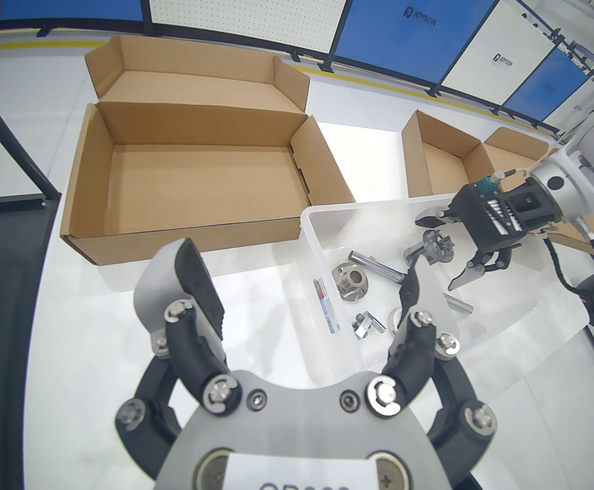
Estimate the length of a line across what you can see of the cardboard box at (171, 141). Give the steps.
True size: about 33.2 cm
Opposite edges: (75, 155), (315, 122)
Apparent size = sqrt((315 - 75)^2 + (155 - 122)^2) = 242 px
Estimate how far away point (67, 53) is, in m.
1.21
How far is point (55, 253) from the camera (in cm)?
24.7
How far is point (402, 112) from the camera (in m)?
1.86
